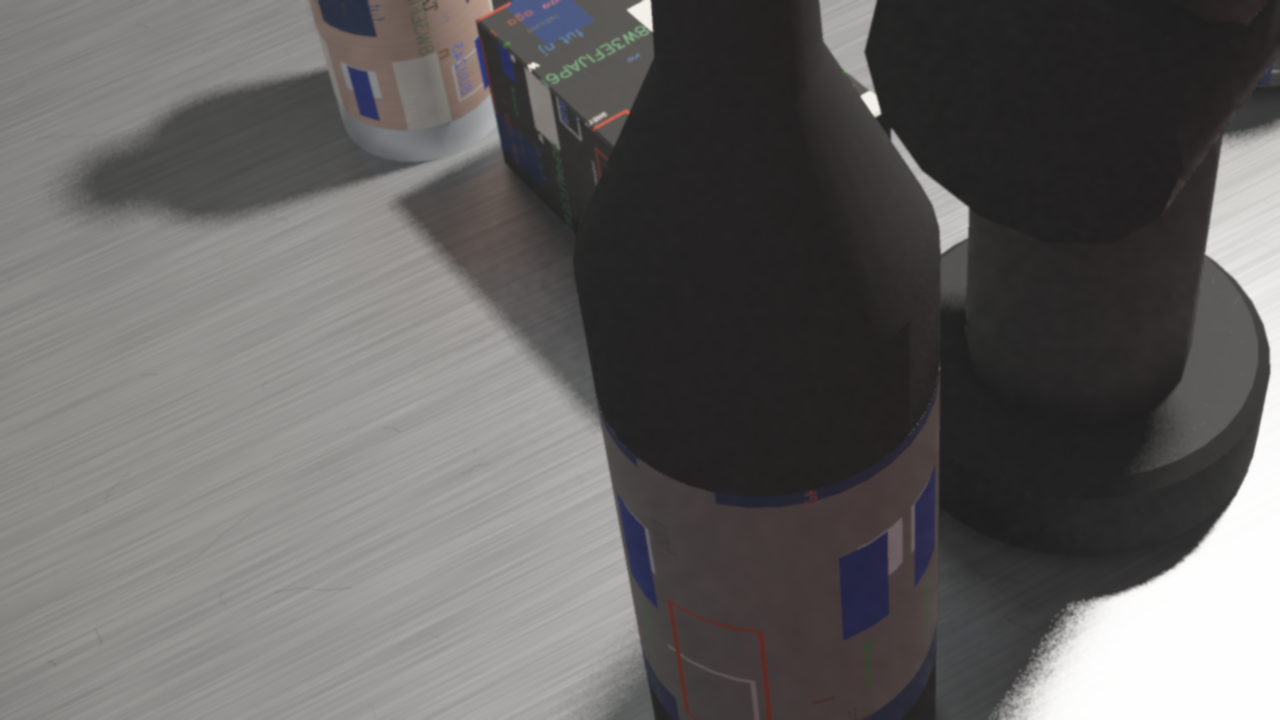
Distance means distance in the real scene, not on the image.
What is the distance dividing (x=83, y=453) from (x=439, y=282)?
126 millimetres

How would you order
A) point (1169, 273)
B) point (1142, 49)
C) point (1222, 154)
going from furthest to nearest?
point (1222, 154) > point (1169, 273) > point (1142, 49)

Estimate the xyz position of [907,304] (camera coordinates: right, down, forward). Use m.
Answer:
(0.053, -0.011, 0.415)

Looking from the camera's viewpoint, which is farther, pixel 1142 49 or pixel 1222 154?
pixel 1222 154

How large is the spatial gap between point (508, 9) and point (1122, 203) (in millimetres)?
257

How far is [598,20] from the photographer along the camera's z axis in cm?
67.2

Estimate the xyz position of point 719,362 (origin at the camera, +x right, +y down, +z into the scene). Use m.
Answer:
(0.015, 0.000, 0.408)

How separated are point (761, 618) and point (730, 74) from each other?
14.4cm

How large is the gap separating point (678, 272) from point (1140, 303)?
7.55 inches

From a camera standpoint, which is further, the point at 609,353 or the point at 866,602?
the point at 866,602

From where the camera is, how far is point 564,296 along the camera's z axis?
0.685 metres

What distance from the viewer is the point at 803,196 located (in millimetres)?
394

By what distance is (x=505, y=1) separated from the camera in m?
0.786

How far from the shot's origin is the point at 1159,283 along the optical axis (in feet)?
1.791

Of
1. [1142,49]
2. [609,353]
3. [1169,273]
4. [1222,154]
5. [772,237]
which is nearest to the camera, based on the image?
[772,237]

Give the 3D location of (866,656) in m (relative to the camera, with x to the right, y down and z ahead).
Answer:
(0.053, 0.069, 0.491)

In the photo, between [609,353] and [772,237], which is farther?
[609,353]

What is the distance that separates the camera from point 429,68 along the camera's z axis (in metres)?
0.703

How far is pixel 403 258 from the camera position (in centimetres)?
70.3

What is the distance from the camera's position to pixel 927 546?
486 mm

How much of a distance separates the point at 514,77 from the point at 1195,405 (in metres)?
0.238

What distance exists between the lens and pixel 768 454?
426 millimetres

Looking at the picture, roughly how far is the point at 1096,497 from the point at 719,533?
164mm
